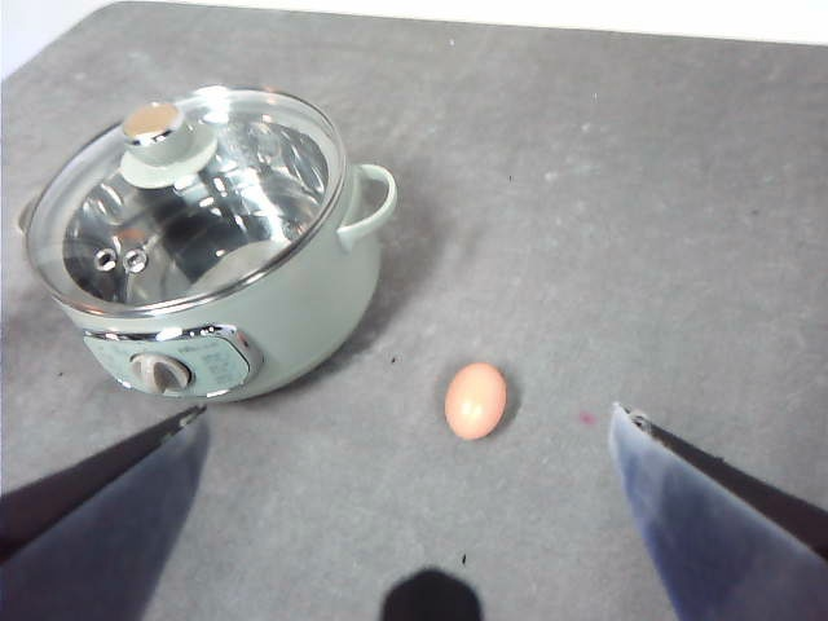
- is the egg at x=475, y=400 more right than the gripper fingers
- yes
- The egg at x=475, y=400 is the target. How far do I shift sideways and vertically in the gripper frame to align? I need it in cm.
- 4 centimetres to the right and 14 centimetres down.
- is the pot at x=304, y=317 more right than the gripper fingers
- no
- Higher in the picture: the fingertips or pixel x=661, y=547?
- The fingertips.
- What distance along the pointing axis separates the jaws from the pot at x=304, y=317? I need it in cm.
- Approx. 28 centimetres.
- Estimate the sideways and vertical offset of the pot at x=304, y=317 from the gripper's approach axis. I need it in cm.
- 9 centimetres to the left and 9 centimetres down.
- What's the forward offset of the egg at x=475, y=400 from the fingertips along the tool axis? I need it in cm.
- About 24 centimetres.
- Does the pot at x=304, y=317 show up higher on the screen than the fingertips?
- Yes.
